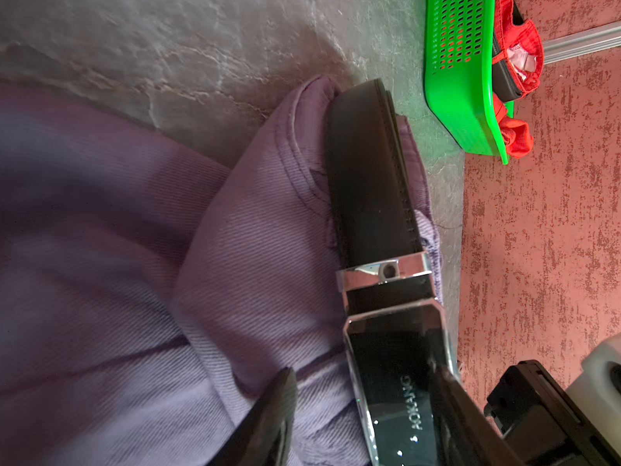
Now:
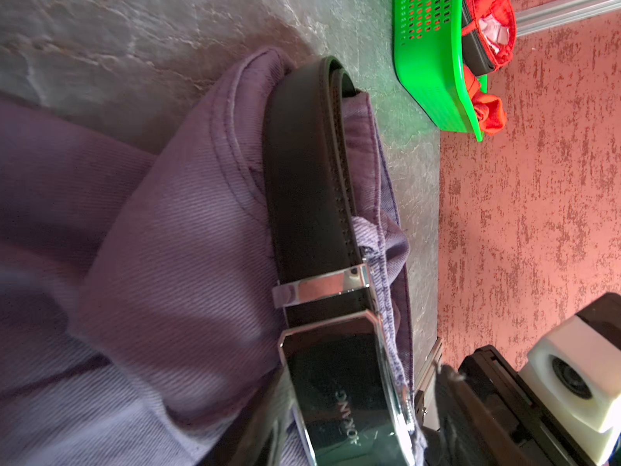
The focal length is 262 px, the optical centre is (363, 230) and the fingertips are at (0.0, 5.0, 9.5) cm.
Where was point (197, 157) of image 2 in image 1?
[265, 161]
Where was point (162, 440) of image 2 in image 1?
[220, 421]
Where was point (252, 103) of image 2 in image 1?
[310, 116]
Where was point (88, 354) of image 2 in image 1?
[171, 335]
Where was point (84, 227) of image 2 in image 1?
[176, 226]
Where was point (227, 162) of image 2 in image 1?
[290, 164]
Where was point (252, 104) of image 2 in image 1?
[310, 117]
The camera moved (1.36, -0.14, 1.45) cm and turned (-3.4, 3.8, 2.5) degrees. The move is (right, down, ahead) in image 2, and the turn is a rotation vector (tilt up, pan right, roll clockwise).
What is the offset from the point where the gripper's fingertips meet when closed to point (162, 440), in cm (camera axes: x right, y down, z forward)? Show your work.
Same point in image 1: (220, 421)
Lens distortion: small
Corrected for the turn = (220, 421) rotated by (3.4, -3.8, -2.5) degrees = (211, 411)
Shift in x = 211 - 162 = 49 px
Pixels from centre = 211 - 363 = -152 px
Depth = (focal length · move right - pixels from centre · move ahead) / shift = (262 · 1.36 - (-152) · 1.45) / 49 = (356.32 - (-220.4)) / 49 = 576.72 / 49 = 11.8 cm
Right of the camera ≈ -9.1 cm
Down from the camera ≈ 8.9 cm
From the fingertips = (right, down, depth) - fingertips = (-9.1, 8.9, 11.8) - (0.0, 5.0, 9.5) = (-9.1, 3.9, 2.3) cm
Is that point where the fingertips would close? no
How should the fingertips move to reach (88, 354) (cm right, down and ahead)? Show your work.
Same point in image 1: (171, 335)
Lens distortion: small
Corrected for the turn = (171, 335) rotated by (3.4, -3.8, -2.5) degrees = (153, 331)
Shift in x = 153 - 88 = 65 px
Pixels from centre = 153 - 363 = -210 px
Depth = (focal length · move right - pixels from centre · move ahead) / shift = (262 · 1.36 - (-210) · 1.45) / 65 = (356.32 - (-304.5)) / 65 = 660.82 / 65 = 10.2 cm
Right of the camera ≈ -10.8 cm
Down from the camera ≈ 4.5 cm
From the fingertips = (right, down, depth) - fingertips = (-10.8, 4.5, 10.2) - (0.0, 5.0, 9.5) = (-10.8, -0.5, 0.7) cm
Is that point where the fingertips would close? no
